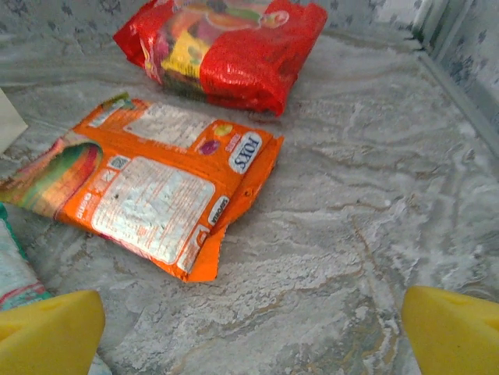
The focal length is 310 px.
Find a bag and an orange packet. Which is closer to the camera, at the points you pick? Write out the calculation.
Bag: pixel (235, 54), depth ≈ 24.8 cm
Orange packet: pixel (154, 177), depth ≈ 19.9 cm
Compare the depths: 19.9 < 24.8
Closer: orange packet
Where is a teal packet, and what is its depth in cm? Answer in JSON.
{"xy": [21, 288], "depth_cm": 15.7}
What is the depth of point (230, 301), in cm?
17.8
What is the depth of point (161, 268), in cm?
19.1
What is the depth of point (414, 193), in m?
0.23
